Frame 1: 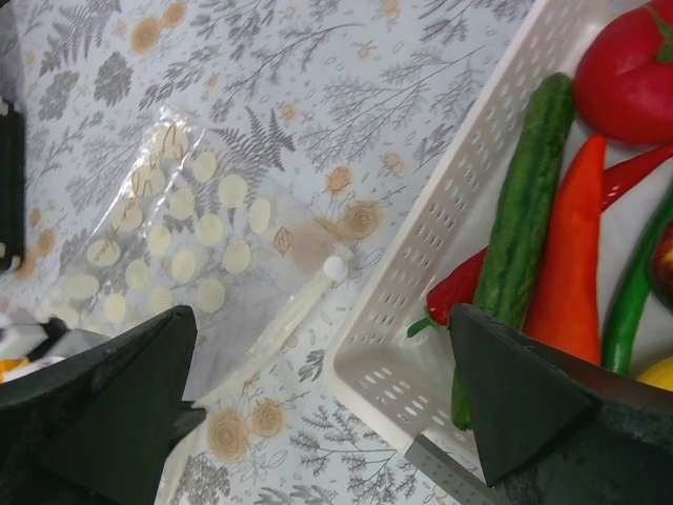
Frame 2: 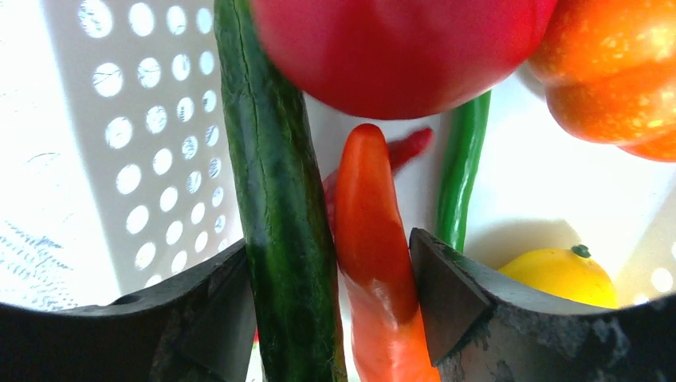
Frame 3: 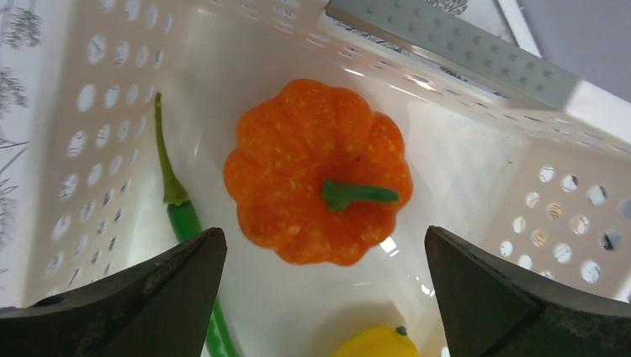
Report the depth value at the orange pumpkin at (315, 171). The z-distance from the camera to the orange pumpkin at (315, 171) is 14.5 centimeters.
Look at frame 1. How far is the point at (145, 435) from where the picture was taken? The estimated depth of the point at (145, 435) from the camera is 10.7 centimeters.
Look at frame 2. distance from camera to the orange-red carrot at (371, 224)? From the lens, the orange-red carrot at (371, 224) is about 10.9 centimeters away.
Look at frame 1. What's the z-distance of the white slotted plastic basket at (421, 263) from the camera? From where the picture was taken, the white slotted plastic basket at (421, 263) is about 29.0 centimeters away.
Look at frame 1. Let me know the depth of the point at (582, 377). The depth of the point at (582, 377) is 8.4 centimeters.
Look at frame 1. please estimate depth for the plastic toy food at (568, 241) Measured from the camera, the plastic toy food at (568, 241) is 25.0 centimeters away.
